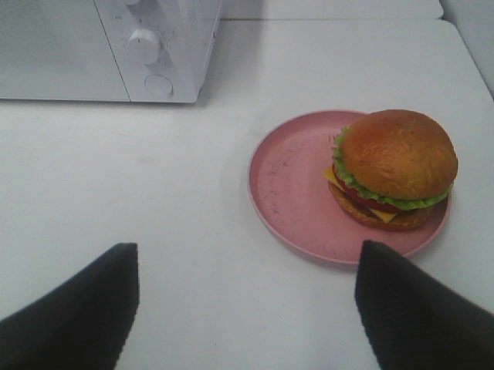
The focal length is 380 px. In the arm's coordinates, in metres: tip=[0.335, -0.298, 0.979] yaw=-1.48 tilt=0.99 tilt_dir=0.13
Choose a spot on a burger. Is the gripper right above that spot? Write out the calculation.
Burger: pixel (394, 170)
Spot straight below the gripper: below the picture
Error right in the picture ≈ 0.126 m
Error up in the picture ≈ 0.154 m
Picture right, in the arm's axes = (cos(yaw), sin(yaw)) = (cos(-1.48), sin(-1.48)) = (0.091, -0.996)
Picture up, in the arm's axes = (-sin(yaw), cos(yaw)) = (0.996, 0.091)
Move = error right * picture right + error up * picture up = 0.126 * (0.091, -0.996) + 0.154 * (0.996, 0.091) = (0.165, -0.111) m
Goal = tip + move = (0.335, -0.298) + (0.165, -0.111) = (0.500, -0.409) m
Distance to move = sqrt(0.165^2 + (-0.111)^2) = 0.199 m
Lined up (within 0.02 m)? 0.199 >= 0.02, so no
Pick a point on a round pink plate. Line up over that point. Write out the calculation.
Round pink plate: pixel (293, 193)
Spot straight below the gripper: below the picture
Error right in the picture ≈ 0.047 m
Error up in the picture ≈ 0.186 m
Picture right, in the arm's axes = (cos(yaw), sin(yaw)) = (cos(-1.48), sin(-1.48)) = (0.091, -0.996)
Picture up, in the arm's axes = (-sin(yaw), cos(yaw)) = (0.996, 0.091)
Move = error right * picture right + error up * picture up = 0.047 * (0.091, -0.996) + 0.186 * (0.996, 0.091) = (0.190, -0.030) m
Goal = tip + move = (0.335, -0.298) + (0.190, -0.030) = (0.525, -0.328) m
Distance to move = sqrt(0.190^2 + (-0.030)^2) = 0.192 m
Lined up before moving (within 0.02 m)? 0.192 >= 0.02, so no
